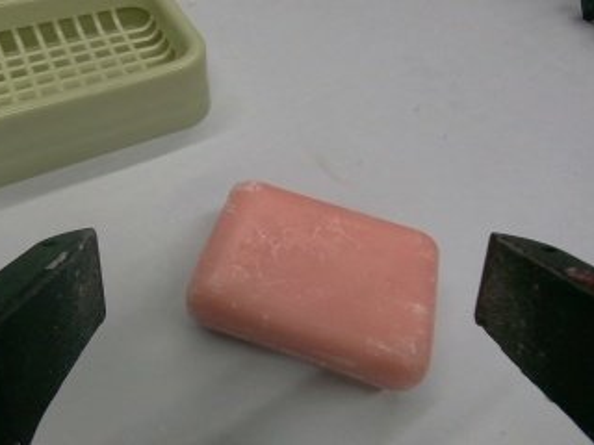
Q1. Assess: is the pink soap bar narrow enough for a finger spread of 12 cm?
A1. yes

Q2. If the robot picked up the soap dish at x=41, y=82, which horizontal direction would it need to carry it to reach the pink soap bar?
A2. right

Q3. i need to know: does the pink soap bar go farther from the camera or closer to the camera when it's moved to the soap dish at x=41, y=82?
A3. farther

Q4. Is the soap dish at x=41, y=82 located up or down from the pink soap bar, as seen in the picture?
A4. up

